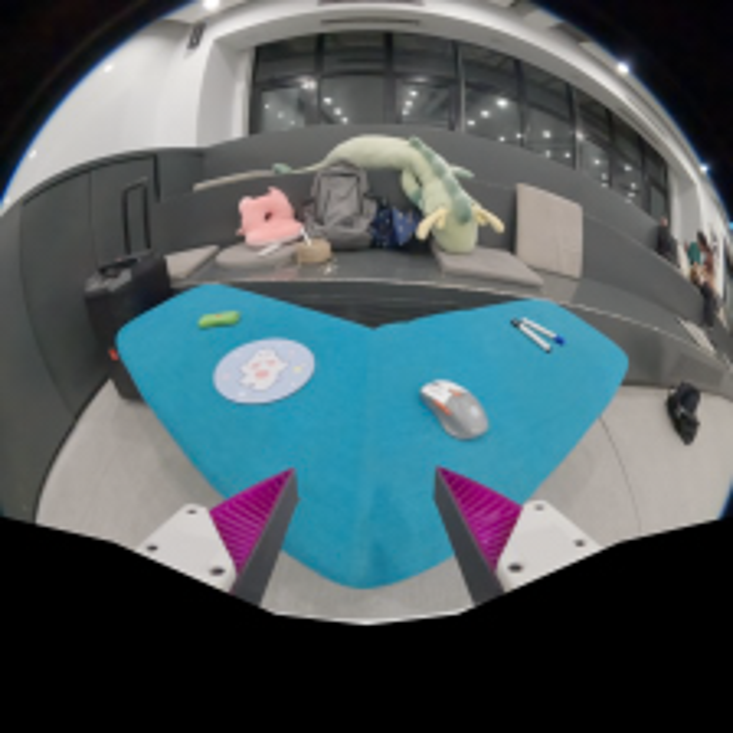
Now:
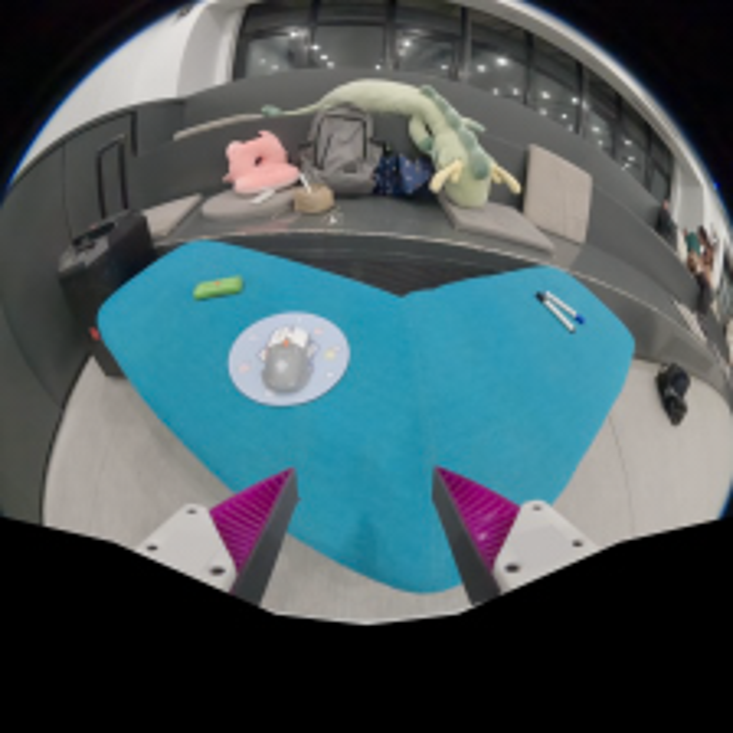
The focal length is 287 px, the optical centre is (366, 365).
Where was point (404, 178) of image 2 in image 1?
[396, 229]
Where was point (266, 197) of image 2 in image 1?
[272, 250]
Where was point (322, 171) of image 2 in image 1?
[322, 226]
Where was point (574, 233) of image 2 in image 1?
[568, 268]
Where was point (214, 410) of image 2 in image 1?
[195, 405]
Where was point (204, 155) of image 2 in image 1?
[220, 208]
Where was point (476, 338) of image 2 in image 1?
[437, 358]
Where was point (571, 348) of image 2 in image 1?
[545, 365]
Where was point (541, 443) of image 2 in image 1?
[496, 448]
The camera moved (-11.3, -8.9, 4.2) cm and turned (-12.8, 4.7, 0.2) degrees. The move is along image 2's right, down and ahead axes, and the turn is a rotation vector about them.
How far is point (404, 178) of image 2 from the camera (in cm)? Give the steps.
In image 1: (396, 229)
Lens distortion: too large to triangulate
Depth ≈ 98.6 cm
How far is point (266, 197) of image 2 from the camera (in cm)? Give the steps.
In image 1: (272, 250)
Lens distortion: too large to triangulate
Depth ≈ 91.0 cm
